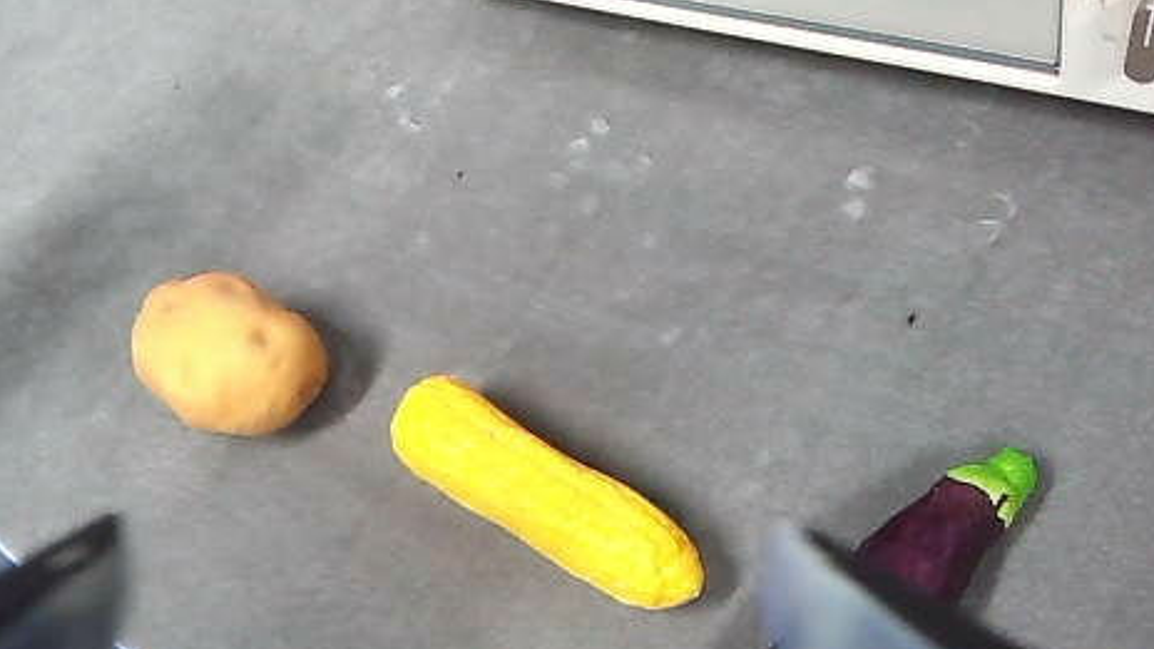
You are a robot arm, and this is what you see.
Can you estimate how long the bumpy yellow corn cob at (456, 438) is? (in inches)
5.0
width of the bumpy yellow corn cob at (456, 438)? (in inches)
1.3
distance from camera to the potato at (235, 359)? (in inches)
17.5
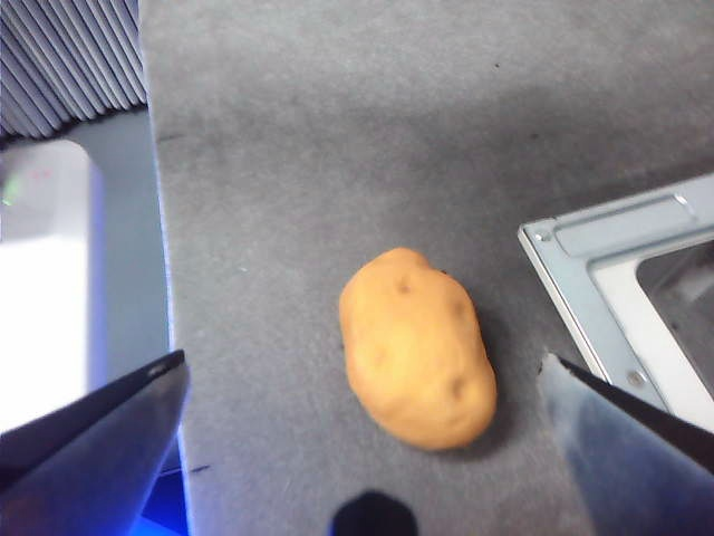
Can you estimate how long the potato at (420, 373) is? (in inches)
3.5
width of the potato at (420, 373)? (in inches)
2.4
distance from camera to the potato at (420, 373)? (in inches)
8.0
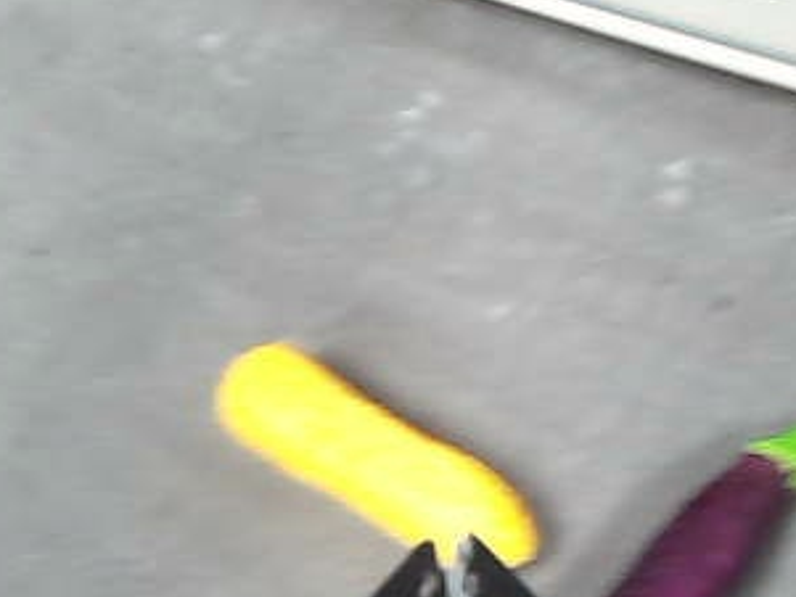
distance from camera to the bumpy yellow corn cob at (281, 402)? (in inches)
16.9
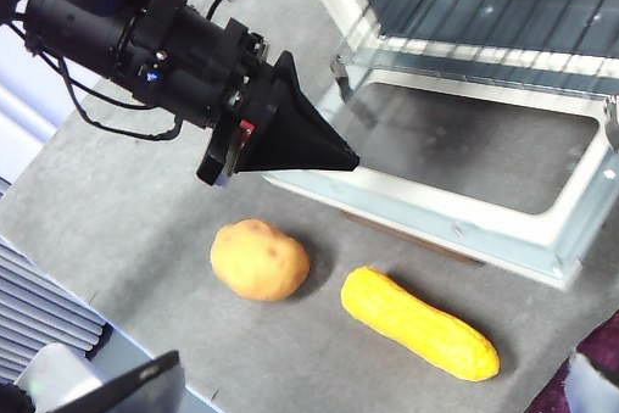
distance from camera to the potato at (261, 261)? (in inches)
17.1
